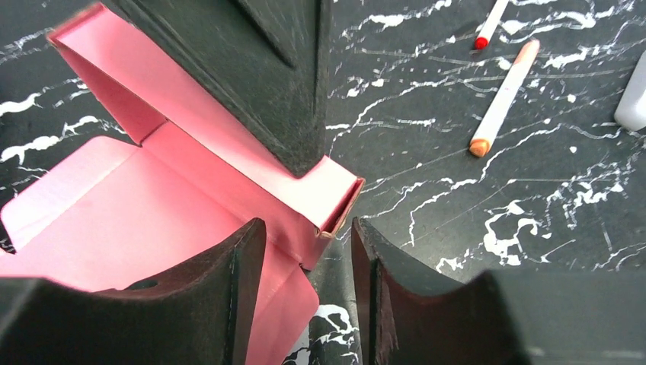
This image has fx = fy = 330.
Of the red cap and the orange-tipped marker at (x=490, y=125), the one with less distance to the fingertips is the orange-tipped marker.
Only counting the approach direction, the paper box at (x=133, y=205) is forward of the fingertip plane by 1 inch.
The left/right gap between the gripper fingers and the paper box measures 4 inches to the left.
